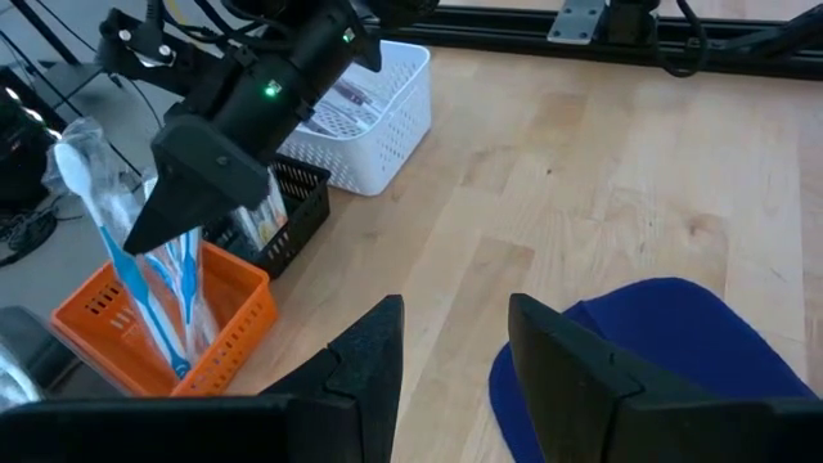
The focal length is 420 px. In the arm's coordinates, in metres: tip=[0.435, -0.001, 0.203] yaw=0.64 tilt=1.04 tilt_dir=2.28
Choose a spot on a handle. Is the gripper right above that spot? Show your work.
Handle: pixel (129, 270)
Where the gripper would land: below the image
Gap right in the image ≈ -0.245 m
Gap up in the image ≈ 0.123 m
Image right, in the arm's axes = (cos(yaw), sin(yaw)) = (cos(0.64), sin(0.64)) = (0.802, 0.597)
Image up, in the arm's axes = (-sin(yaw), cos(yaw)) = (-0.597, 0.802)
Move = gap right * image right + gap up * image up = -0.245 * (0.802, 0.597) + 0.123 * (-0.597, 0.802) = (-0.270, -0.048) m
Target = tip + move = (0.435, -0.001) + (-0.270, -0.048) = (0.165, -0.049) m
Length of the move = sqrt((-0.270)^2 + (-0.048)^2) = 0.274 m
Lined up (within 0.02 m)? 0.274 >= 0.02, so no
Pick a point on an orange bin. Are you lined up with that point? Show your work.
Orange bin: pixel (237, 345)
Where the gripper would land: below the image
Gap right in the image ≈ -0.170 m
Gap up in the image ≈ 0.080 m
Image right, in the arm's axes = (cos(yaw), sin(yaw)) = (cos(0.64), sin(0.64)) = (0.802, 0.597)
Image up, in the arm's axes = (-sin(yaw), cos(yaw)) = (-0.597, 0.802)
Move = gap right * image right + gap up * image up = -0.170 * (0.802, 0.597) + 0.080 * (-0.597, 0.802) = (-0.184, -0.037) m
Target = tip + move = (0.435, -0.001) + (-0.184, -0.037) = (0.251, -0.038) m
Length of the move = sqrt((-0.184)^2 + (-0.037)^2) = 0.188 m
Lined up (within 0.02 m)? 0.188 >= 0.02, so no
